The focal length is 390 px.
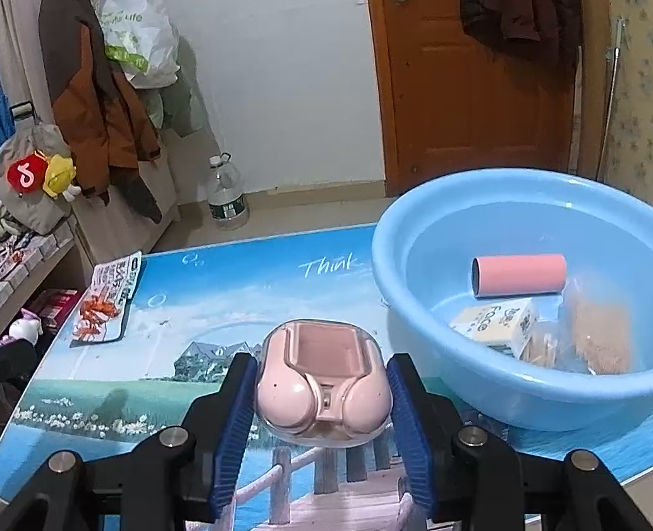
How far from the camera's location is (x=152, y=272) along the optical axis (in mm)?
440

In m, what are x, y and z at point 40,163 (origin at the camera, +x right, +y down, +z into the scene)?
(-0.765, -0.271, 0.801)

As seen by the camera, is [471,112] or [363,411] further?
[471,112]

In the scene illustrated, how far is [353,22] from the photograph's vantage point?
128.7 centimetres

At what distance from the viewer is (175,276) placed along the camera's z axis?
1.390ft

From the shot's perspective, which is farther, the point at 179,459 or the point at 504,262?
the point at 504,262

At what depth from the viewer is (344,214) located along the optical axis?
1639mm

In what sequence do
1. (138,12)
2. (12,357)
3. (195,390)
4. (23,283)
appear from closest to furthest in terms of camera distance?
(12,357), (195,390), (23,283), (138,12)

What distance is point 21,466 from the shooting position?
21.3 cm

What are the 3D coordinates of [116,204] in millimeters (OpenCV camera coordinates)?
(-752, -218, 1228)

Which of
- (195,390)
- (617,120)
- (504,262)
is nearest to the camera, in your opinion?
(195,390)

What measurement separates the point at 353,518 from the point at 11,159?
3.698ft

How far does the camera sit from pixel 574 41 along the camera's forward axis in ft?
3.560

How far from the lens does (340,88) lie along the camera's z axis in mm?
1457

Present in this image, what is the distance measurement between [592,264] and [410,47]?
1.348 metres

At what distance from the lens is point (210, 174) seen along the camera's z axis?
1697 millimetres

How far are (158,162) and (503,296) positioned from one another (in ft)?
5.130

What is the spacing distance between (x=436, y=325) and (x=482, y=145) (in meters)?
1.603

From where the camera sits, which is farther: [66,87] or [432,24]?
[432,24]

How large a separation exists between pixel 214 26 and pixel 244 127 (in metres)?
0.467

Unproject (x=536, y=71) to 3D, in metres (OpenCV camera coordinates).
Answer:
(0.891, -0.815, 1.307)

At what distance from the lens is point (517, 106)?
1.413 m

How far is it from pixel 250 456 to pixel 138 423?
0.323ft
